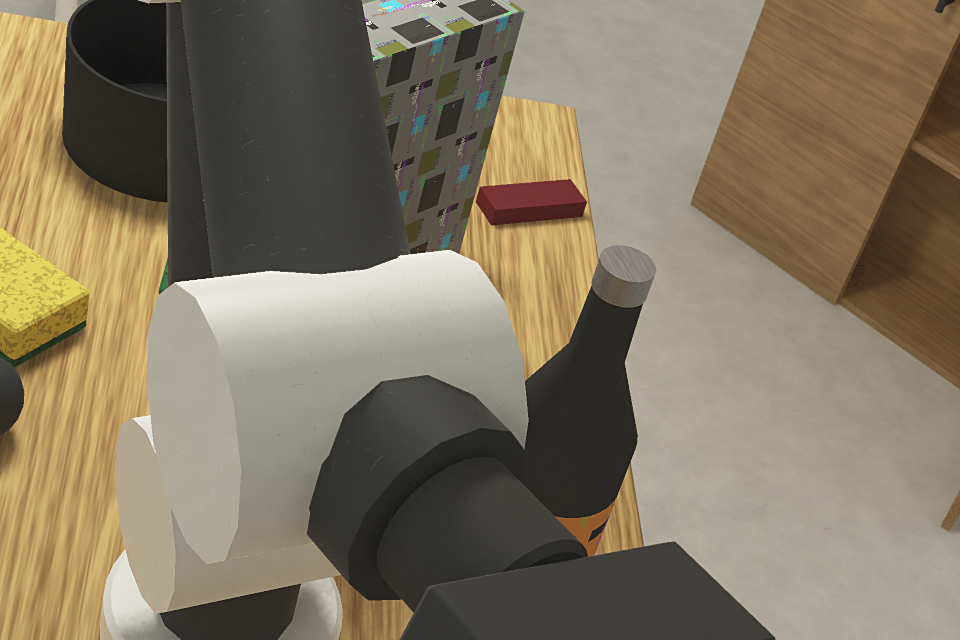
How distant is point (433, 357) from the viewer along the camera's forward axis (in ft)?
2.03

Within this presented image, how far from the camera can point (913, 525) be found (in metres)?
2.27

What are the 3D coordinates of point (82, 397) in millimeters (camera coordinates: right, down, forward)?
(-267, 52, 1128)

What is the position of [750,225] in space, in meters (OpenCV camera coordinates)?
(0.432, -0.151, 2.680)

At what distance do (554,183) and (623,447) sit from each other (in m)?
0.54

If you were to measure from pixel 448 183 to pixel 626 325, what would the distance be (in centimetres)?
33.0

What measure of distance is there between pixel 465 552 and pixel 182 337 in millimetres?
138

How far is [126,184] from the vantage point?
4.266ft

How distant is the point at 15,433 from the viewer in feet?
3.58

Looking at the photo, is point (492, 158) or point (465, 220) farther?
point (492, 158)

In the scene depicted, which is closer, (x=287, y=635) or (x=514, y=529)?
(x=514, y=529)

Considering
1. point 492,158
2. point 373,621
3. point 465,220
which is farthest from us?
point 492,158

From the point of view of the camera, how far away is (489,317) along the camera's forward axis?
0.63 m

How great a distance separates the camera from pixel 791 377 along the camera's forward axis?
8.082ft

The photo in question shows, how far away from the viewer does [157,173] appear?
1.29 metres

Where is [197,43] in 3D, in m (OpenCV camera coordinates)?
(-0.121, -0.119, 0.722)

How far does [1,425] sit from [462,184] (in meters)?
0.36

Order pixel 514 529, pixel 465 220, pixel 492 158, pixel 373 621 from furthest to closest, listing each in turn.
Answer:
pixel 492 158 > pixel 465 220 > pixel 373 621 > pixel 514 529

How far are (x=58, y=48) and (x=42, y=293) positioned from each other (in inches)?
14.49

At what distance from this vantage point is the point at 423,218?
3.854 ft

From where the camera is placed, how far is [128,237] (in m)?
1.27

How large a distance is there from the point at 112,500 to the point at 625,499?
0.35 metres
